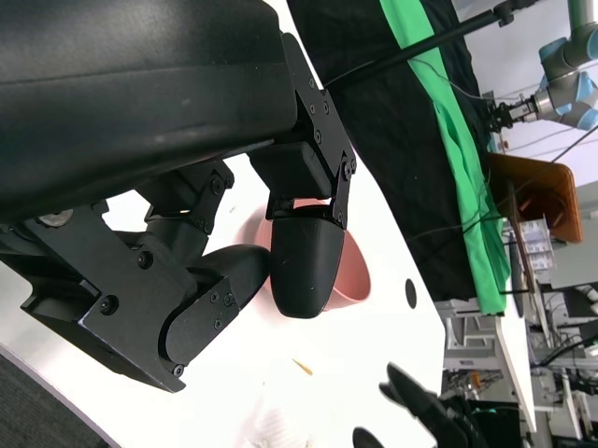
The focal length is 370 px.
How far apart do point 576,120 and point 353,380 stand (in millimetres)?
1301

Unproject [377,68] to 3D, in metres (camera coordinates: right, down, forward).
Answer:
(0.150, -0.321, 0.759)

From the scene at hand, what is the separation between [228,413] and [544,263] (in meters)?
1.004

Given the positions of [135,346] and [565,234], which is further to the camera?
[565,234]

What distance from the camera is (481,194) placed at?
1.034 m

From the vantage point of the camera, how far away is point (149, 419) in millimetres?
245

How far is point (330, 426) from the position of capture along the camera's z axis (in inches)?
15.90

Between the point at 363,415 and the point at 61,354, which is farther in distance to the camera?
the point at 363,415

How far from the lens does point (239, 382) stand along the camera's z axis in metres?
0.313

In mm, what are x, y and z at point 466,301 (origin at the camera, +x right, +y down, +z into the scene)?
(486, 233, 1104)

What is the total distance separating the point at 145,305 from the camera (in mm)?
84

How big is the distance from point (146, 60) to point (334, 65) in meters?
0.798

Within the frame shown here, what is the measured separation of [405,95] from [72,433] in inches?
38.81

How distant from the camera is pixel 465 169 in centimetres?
90.4

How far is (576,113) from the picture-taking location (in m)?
1.242

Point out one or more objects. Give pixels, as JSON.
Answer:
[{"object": "bowl", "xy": [353, 274]}]

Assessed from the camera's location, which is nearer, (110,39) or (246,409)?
(110,39)

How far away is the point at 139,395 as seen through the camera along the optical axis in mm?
242
